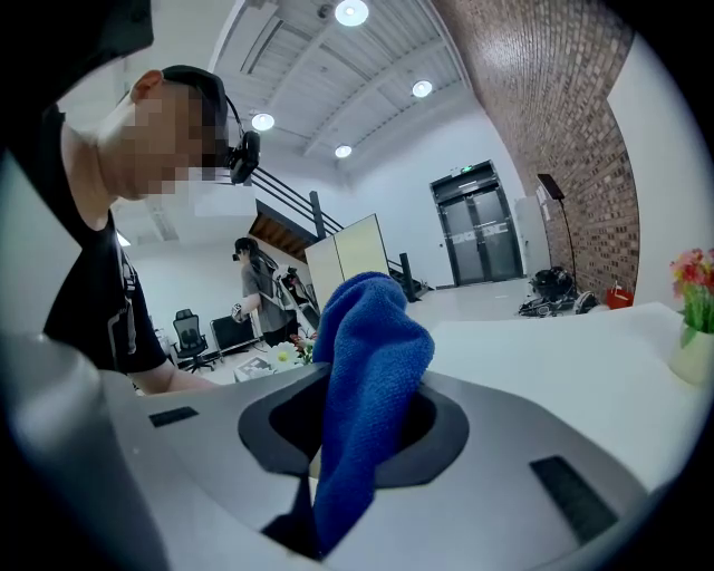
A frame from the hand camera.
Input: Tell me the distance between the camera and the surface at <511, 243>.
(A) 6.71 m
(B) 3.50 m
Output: (B) 3.50 m
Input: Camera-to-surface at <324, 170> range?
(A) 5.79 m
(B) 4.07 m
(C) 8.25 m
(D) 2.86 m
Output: (A) 5.79 m
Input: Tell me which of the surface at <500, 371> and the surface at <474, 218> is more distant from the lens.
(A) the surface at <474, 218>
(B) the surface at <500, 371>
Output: (A) the surface at <474, 218>
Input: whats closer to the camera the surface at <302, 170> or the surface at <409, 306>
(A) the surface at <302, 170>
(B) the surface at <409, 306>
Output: (B) the surface at <409, 306>
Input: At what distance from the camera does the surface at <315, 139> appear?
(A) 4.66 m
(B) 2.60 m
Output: (A) 4.66 m
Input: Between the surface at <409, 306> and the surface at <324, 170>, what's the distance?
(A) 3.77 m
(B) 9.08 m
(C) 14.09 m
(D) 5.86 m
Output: (D) 5.86 m
